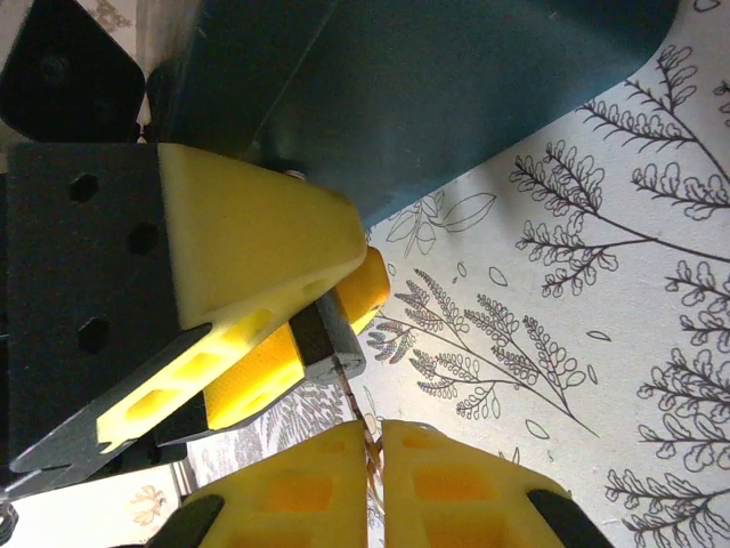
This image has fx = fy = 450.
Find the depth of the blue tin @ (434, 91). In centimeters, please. roughly 8.2 cm
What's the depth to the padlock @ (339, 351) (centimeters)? roughly 9.3 cm
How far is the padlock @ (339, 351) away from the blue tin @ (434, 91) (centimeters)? roughly 5.4 cm
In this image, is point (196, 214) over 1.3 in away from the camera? yes
